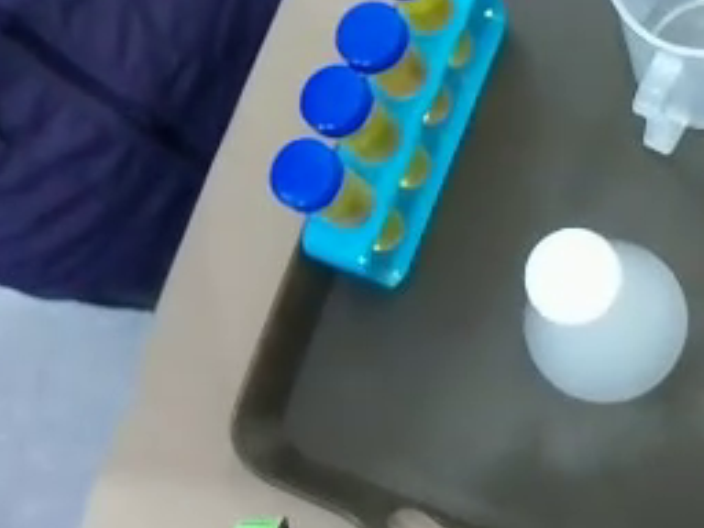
### what depth is the blue rack seen at (424,133) at
[A] 0.259 metres
[B] 0.551 metres
B

### How far from the camera would you say point (45,265) is?
[A] 0.386 metres
[B] 0.697 metres
B

### Which of the two, point (237,342) or point (633,317), is further from the camera?
[A] point (633,317)
[B] point (237,342)
B

### Depth reading at point (405,295)?
[A] 0.554 metres
[B] 1.583 metres
[C] 0.328 metres
[D] 0.937 metres
A

### how far is it the blue rack seen at (424,133) to point (39,356)
[A] 0.695 metres
[B] 1.355 metres
[C] 0.357 metres
B

